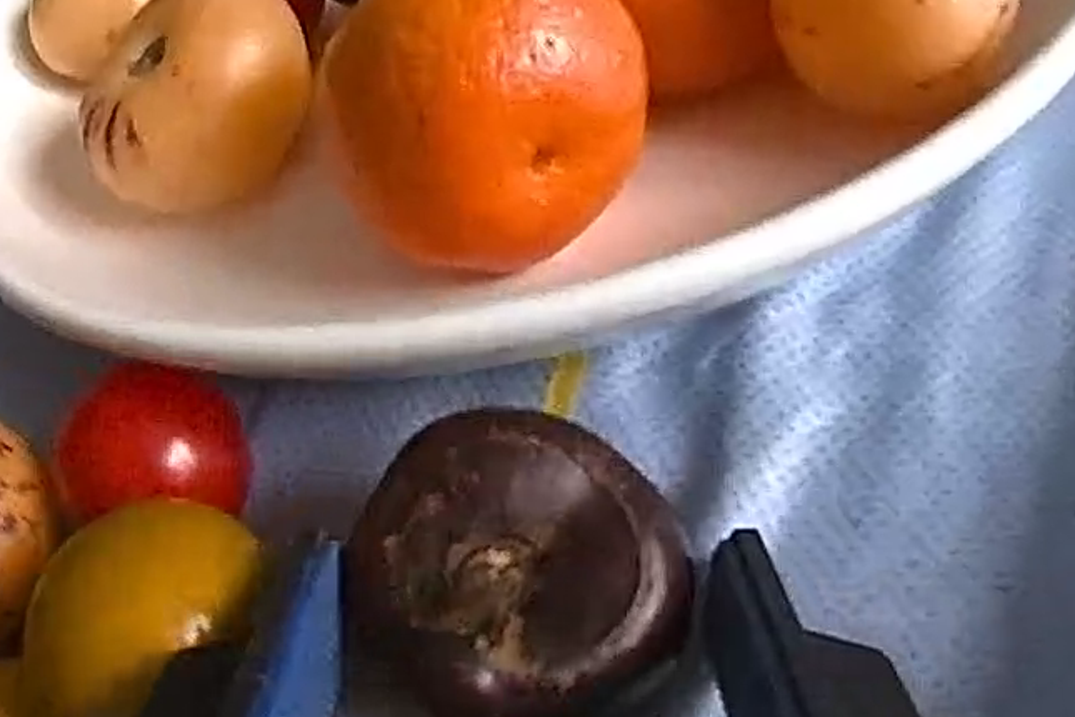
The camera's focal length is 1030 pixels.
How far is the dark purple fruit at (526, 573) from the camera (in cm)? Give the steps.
True span ≈ 3.5 cm
Edge pixels: (415, 696), (628, 461)
Span in the image = √((628 - 415)² + (696 - 461)²) = 317 px
Depth = focal length × true span / span in the image = 1030 × 3.5 / 317 = 11.4 cm
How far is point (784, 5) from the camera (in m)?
0.143
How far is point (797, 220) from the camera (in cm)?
11.3
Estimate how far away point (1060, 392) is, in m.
0.131
